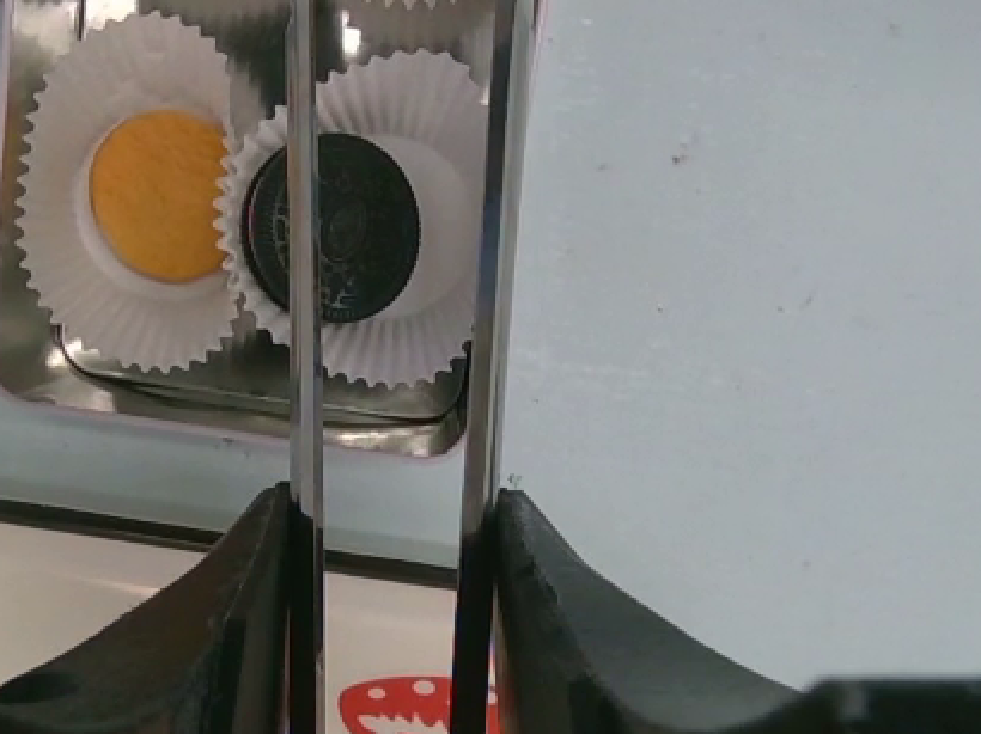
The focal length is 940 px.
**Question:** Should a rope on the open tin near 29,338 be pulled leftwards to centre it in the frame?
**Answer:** no

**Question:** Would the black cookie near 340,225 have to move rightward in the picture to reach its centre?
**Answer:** yes

